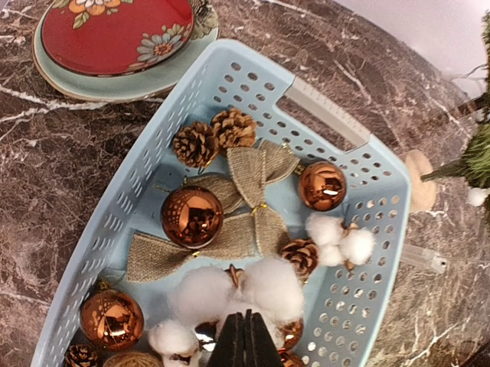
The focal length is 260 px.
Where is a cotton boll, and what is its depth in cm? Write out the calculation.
Pixel: (324, 228)
Endpoints: (319, 246), (327, 215)
Size in the image = √((327 - 319)² + (246 - 215)²) = 32 px
True size ≈ 2.7 cm
Depth = focal length × true size / size in the image = 260 × 2.7 / 32 = 21.9 cm
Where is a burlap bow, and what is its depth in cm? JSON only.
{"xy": [155, 256], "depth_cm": 19.5}
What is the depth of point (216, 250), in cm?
20.6
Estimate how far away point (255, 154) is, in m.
0.224
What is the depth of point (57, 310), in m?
0.100
